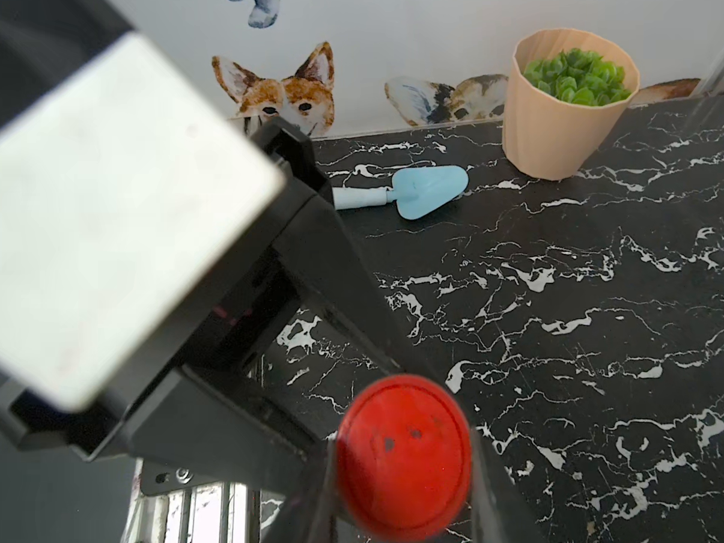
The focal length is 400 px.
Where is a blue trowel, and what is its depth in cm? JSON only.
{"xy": [423, 190], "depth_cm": 47.0}
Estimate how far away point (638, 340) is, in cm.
39.3
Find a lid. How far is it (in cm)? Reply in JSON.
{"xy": [404, 460], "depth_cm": 8.7}
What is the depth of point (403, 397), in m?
0.094
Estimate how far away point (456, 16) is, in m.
0.491
